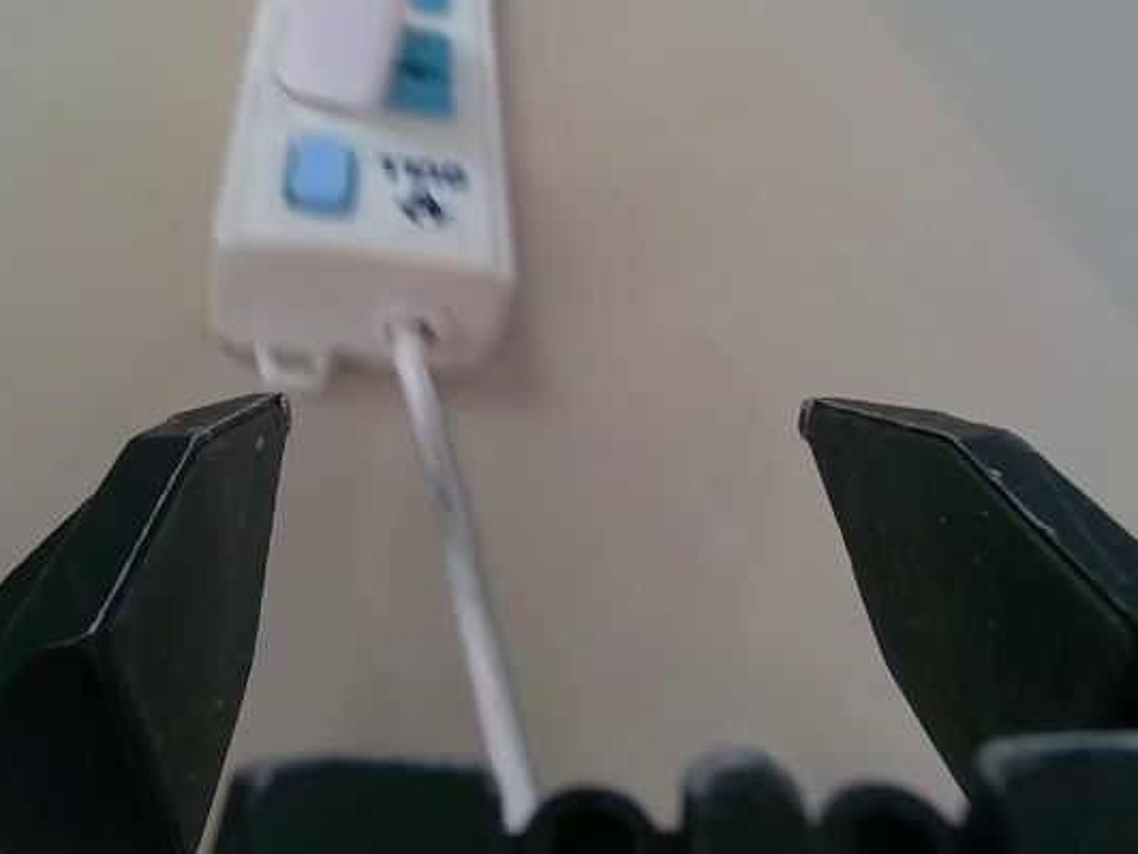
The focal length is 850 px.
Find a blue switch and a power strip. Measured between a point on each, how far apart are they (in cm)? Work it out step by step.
Blue switch: pixel (324, 174), depth ≈ 16.9 cm
Power strip: pixel (360, 223), depth ≈ 16.8 cm
Difference across the image ≈ 1.3 cm
Depth difference = 16.9 − 16.8 = 0.1 cm
Straight-line distance = √(difference across the image² + depth difference²) = √(1.3² + 0.1²) = 1.3 cm
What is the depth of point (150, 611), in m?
0.064
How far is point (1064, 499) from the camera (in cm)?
6.9
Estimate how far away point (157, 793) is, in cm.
6.4
